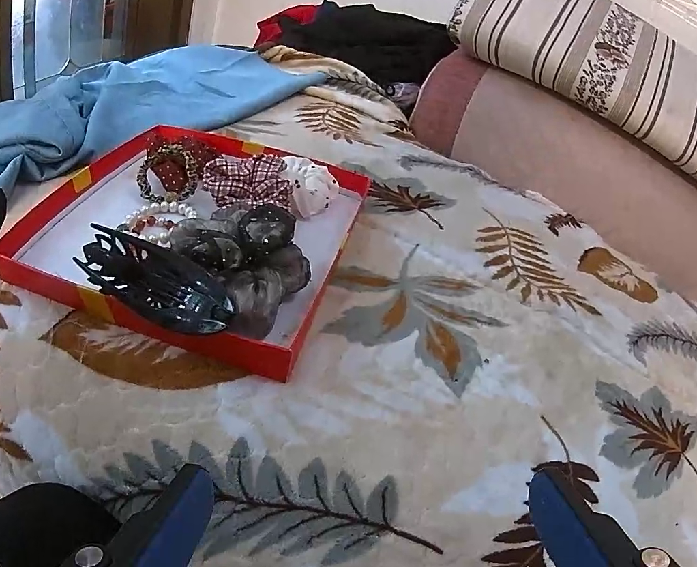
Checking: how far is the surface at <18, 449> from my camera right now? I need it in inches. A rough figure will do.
7 inches.

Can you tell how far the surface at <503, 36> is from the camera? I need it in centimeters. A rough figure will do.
55 centimeters.

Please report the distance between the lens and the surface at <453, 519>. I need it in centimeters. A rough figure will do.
20 centimeters.

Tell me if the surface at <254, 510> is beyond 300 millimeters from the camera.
No.

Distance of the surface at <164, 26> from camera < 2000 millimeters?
Yes.

